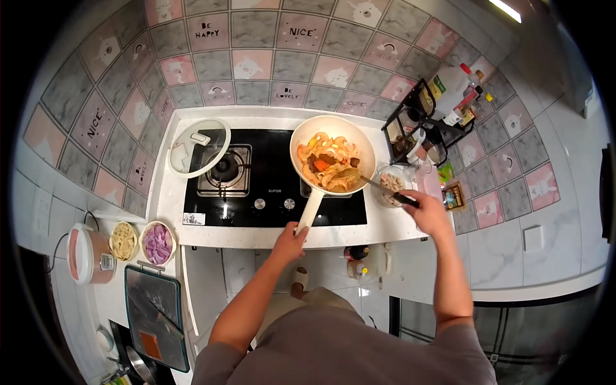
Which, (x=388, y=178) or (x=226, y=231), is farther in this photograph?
(x=388, y=178)

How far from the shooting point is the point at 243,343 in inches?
11.10

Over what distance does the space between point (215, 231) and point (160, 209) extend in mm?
274

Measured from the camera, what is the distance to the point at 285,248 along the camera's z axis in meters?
0.460

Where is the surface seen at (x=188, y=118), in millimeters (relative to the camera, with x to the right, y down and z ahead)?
(-565, -347, 758)

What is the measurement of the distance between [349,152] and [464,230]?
2.241 ft

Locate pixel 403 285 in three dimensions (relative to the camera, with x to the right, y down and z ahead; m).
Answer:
(0.750, 0.744, 1.311)

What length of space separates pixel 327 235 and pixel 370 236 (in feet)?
0.579

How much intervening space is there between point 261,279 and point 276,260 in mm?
62

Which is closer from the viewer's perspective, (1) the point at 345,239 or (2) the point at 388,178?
(1) the point at 345,239

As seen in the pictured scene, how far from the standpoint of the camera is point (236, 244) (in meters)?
0.658

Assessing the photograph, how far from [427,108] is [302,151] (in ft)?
1.726

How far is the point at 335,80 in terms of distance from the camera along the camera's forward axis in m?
0.669

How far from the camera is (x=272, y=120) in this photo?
84.8 cm

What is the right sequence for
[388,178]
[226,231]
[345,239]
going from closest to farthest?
[226,231] < [345,239] < [388,178]

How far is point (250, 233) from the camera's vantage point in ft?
2.226

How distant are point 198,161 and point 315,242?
1.786ft

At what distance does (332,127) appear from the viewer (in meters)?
0.754

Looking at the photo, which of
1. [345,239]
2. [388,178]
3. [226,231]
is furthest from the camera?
[388,178]

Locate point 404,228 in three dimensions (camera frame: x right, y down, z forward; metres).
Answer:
(0.430, 0.160, 0.801)

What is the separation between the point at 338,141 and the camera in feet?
2.474

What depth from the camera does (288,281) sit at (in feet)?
4.332
